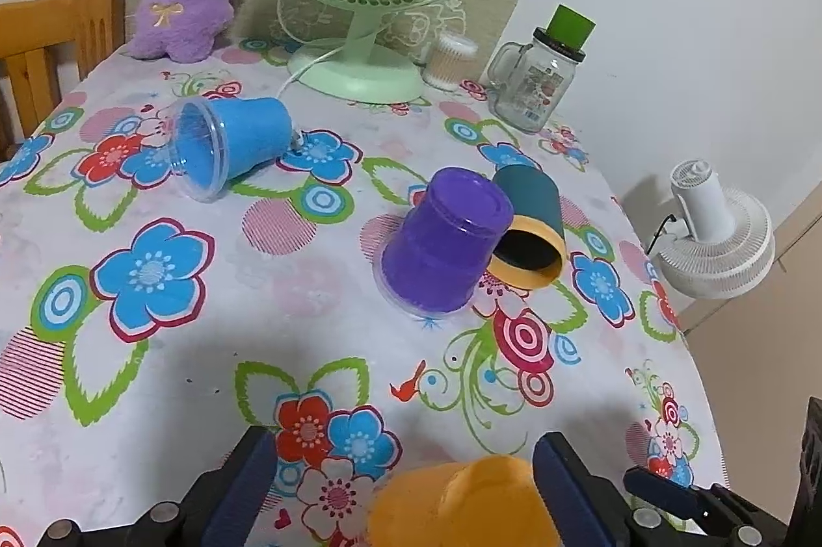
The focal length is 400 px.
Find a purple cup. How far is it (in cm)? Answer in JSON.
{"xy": [443, 243], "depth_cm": 21.9}
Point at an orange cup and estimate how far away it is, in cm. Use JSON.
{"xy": [460, 525], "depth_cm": 12.4}
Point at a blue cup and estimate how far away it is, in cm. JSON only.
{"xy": [232, 145], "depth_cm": 22.9}
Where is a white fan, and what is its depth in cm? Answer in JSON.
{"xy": [716, 230], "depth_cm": 57.4}
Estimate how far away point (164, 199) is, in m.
0.25
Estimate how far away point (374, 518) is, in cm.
17.8
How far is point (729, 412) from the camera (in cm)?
94.1
